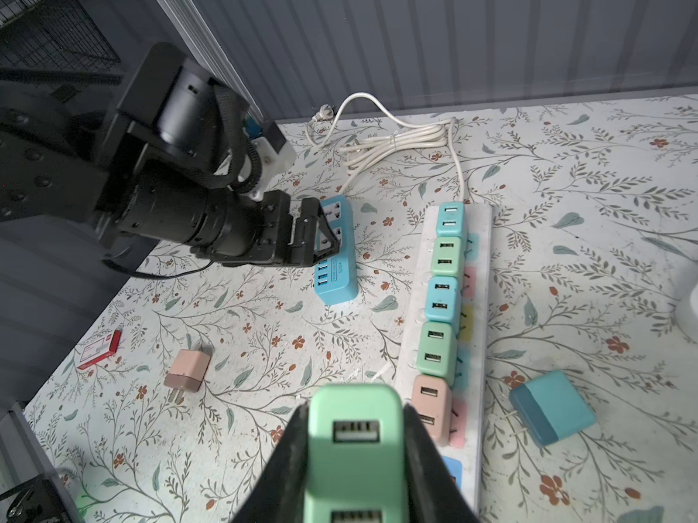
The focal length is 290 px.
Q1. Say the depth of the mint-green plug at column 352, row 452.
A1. 7.6 centimeters.

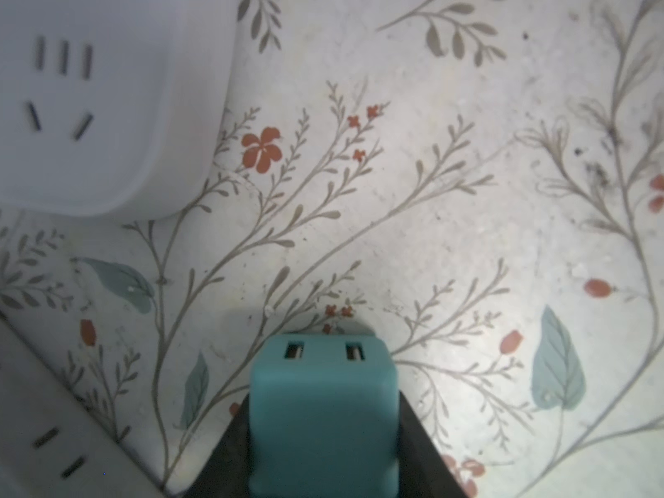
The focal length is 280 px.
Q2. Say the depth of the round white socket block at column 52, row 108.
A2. 6.7 centimeters.

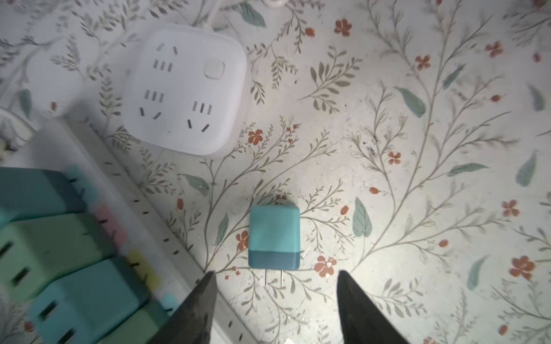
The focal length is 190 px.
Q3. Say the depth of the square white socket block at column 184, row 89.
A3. 15.9 centimeters.

